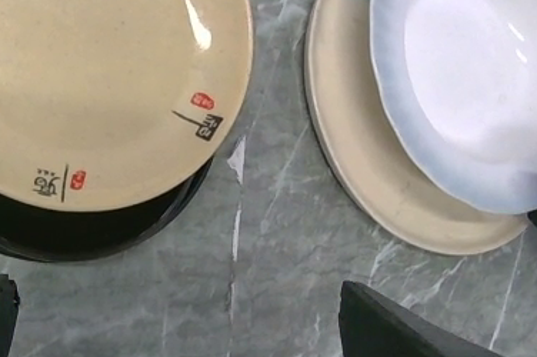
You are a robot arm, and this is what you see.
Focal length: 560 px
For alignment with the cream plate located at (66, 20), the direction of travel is left.
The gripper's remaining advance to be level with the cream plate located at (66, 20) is 14.0 centimeters.
